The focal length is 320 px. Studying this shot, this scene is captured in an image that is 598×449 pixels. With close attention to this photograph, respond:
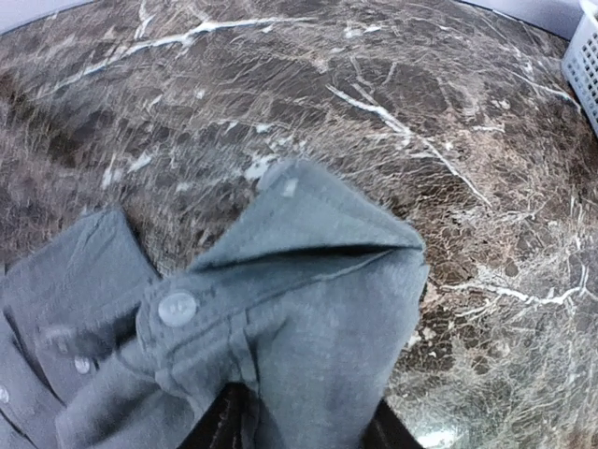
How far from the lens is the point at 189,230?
20.9cm

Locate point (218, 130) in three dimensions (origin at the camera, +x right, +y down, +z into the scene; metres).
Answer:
(-0.054, -0.071, 0.229)

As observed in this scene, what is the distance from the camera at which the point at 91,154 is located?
21.6 centimetres

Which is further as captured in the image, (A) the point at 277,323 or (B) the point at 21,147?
(B) the point at 21,147

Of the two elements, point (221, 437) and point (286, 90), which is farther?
point (286, 90)

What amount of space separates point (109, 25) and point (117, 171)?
0.18 metres

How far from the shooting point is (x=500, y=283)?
0.720 feet

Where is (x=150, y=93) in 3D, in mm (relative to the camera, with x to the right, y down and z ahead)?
(-116, -110, 233)

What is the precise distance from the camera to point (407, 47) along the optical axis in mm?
271

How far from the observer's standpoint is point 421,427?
0.19m

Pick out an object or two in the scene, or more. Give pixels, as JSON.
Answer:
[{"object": "button", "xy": [177, 308]}]

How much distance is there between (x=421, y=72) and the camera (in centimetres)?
26.3

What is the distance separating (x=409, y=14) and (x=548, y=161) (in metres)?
0.22

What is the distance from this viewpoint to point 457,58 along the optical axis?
0.28 metres

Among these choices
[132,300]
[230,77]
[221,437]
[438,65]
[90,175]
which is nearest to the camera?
[221,437]

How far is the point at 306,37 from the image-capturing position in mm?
260

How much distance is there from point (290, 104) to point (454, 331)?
8.43 inches

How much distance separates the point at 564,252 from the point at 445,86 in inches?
7.93
